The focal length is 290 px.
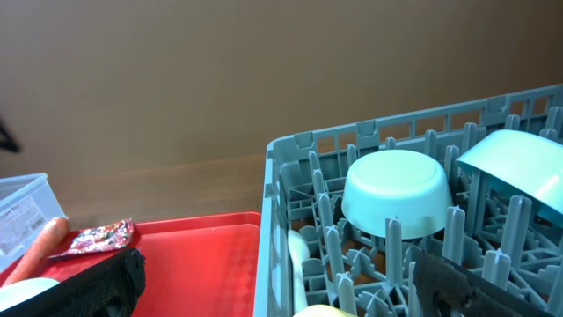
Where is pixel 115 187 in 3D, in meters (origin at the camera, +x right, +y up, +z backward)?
(-0.375, -0.068, -0.652)

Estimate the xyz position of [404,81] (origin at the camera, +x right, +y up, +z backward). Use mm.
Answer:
(245, 148, -555)

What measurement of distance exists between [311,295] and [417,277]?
0.651ft

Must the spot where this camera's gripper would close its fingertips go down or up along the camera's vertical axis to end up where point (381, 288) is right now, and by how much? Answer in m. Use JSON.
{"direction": "down", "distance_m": 0.086}

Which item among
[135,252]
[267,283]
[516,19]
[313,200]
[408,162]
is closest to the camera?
[135,252]

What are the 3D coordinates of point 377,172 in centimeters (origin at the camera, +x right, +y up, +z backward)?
(10.6, -1.6, -30.4)

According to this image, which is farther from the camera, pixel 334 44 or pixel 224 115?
pixel 224 115

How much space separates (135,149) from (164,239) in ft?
1.147

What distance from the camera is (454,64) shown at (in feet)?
1.744

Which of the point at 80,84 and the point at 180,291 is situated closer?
the point at 180,291

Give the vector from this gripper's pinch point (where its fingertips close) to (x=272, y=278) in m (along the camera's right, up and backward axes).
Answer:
(-0.005, -0.053, -0.112)

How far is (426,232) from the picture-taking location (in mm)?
275

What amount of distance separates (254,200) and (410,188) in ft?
0.900

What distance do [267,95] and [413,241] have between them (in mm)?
408

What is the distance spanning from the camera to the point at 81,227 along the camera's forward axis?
0.519 metres

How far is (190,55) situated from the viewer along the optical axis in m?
0.581

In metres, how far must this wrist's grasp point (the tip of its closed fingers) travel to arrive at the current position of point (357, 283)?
0.219

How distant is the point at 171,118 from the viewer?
2.121 feet

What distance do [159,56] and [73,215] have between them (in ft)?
1.201

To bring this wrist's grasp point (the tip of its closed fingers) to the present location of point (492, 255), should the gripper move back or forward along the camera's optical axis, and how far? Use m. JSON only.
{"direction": "forward", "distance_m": 0.102}

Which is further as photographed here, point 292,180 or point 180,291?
point 292,180

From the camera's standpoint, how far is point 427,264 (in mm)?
88

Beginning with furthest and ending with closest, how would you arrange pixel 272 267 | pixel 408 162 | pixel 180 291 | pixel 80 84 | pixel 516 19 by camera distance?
pixel 80 84
pixel 516 19
pixel 180 291
pixel 408 162
pixel 272 267

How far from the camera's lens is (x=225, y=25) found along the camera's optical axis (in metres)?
0.548

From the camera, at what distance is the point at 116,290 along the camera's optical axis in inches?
3.12

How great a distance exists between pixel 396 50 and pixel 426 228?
38.1cm

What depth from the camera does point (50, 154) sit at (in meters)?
0.732
